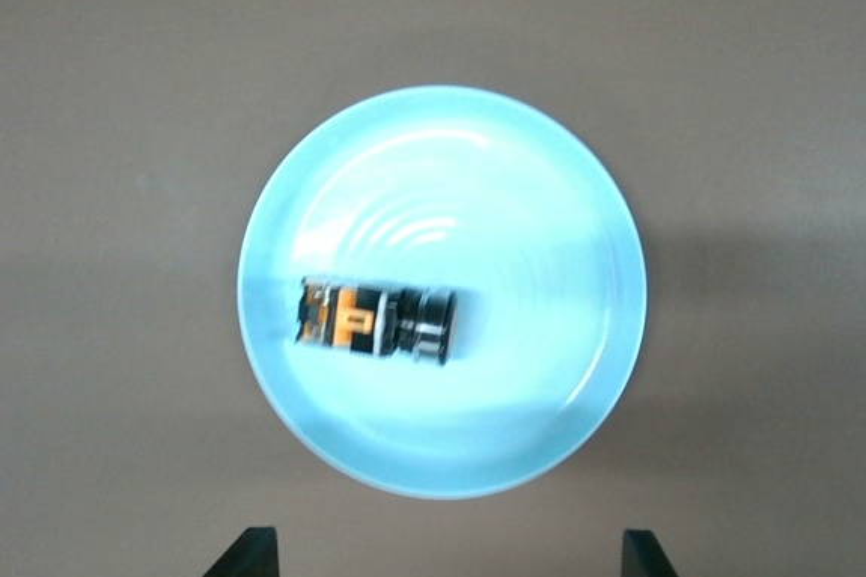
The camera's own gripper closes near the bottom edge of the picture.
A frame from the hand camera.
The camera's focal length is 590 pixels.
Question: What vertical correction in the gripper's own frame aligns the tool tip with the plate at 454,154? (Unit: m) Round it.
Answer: The gripper should go 0.14 meters up.

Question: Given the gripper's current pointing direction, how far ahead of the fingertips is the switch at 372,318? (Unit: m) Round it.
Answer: Still 0.09 meters.

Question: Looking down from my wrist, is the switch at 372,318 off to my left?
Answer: yes

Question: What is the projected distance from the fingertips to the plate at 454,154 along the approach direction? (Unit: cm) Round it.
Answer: 11 centimeters or so.

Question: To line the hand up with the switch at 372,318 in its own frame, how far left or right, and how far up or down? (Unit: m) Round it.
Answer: Move 0.04 meters left and 0.06 meters up.

